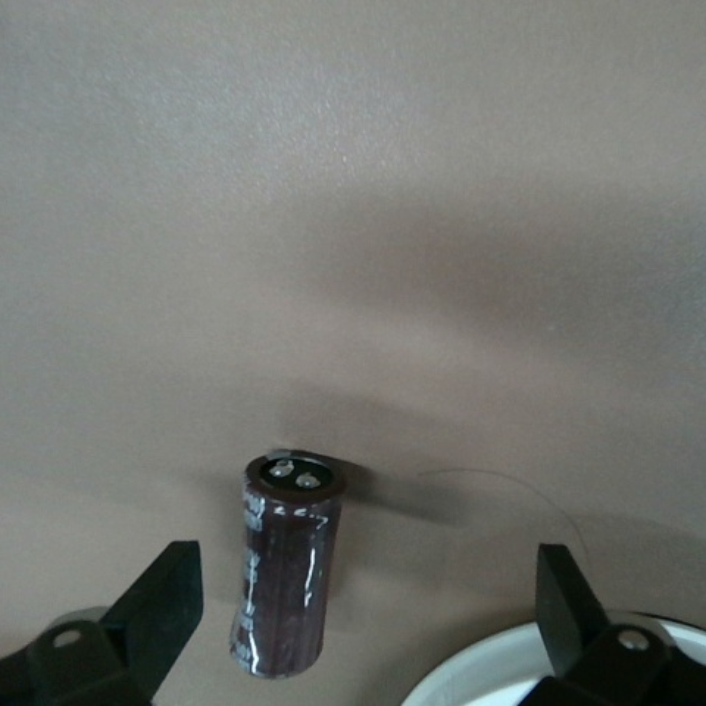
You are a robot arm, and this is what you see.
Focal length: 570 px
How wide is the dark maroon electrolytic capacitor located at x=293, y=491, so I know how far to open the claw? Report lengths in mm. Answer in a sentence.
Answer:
A gripper closing on the dark maroon electrolytic capacitor located at x=293, y=491 needs an opening of about 24 mm.
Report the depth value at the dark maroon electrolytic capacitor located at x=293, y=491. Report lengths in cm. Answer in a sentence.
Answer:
The dark maroon electrolytic capacitor located at x=293, y=491 has a depth from the camera of 15.8 cm.
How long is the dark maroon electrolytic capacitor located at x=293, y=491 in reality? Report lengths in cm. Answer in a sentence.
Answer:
A ruler laid along the dark maroon electrolytic capacitor located at x=293, y=491 would read about 6.5 cm.
